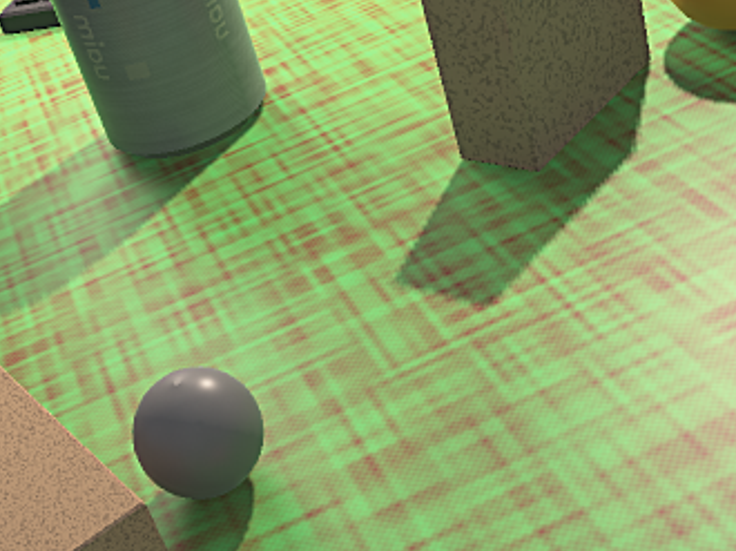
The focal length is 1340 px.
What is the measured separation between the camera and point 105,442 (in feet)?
1.460

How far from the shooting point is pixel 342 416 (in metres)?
0.426

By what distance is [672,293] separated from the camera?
43.4 cm

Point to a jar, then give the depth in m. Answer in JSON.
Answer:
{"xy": [152, 18], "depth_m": 0.559}

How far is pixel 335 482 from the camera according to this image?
1.317 ft

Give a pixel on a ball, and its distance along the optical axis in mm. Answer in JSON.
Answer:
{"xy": [197, 433], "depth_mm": 385}
